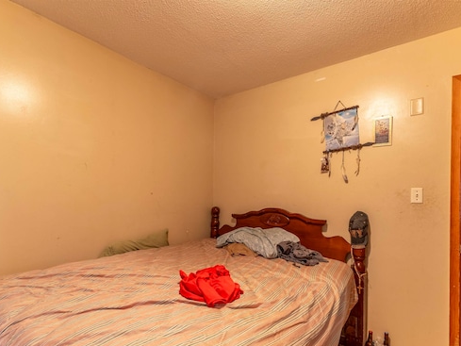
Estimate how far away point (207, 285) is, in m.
1.310
